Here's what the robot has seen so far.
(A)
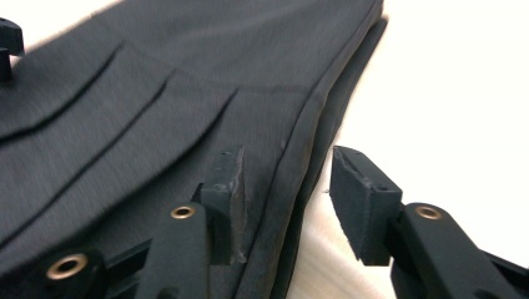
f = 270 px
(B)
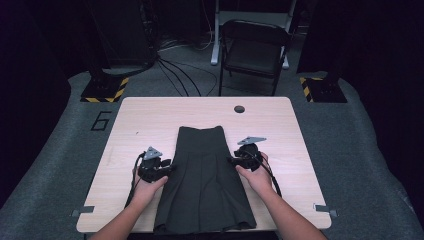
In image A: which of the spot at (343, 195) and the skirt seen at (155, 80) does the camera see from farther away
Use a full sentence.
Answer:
Between the spot at (343, 195) and the skirt seen at (155, 80), the greater distance from the camera belongs to the skirt seen at (155, 80).
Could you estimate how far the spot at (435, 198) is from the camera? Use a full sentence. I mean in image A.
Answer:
The camera sees the spot at (435, 198) at a depth of 135 mm.
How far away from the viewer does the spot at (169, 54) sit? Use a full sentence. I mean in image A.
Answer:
Looking through the camera, the spot at (169, 54) is about 201 mm away.
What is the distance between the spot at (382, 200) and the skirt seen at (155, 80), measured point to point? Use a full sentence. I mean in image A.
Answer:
The distance from the spot at (382, 200) to the skirt seen at (155, 80) is 173 mm.
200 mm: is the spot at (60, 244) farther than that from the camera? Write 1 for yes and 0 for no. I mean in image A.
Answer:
0
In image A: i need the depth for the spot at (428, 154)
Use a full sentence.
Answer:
The picture puts the spot at (428, 154) at a depth of 147 mm.
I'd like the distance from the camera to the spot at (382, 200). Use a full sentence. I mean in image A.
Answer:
The spot at (382, 200) has a depth from the camera of 71 mm.
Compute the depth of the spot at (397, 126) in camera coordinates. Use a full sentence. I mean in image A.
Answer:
The distance from the camera to the spot at (397, 126) comes out to 159 mm.
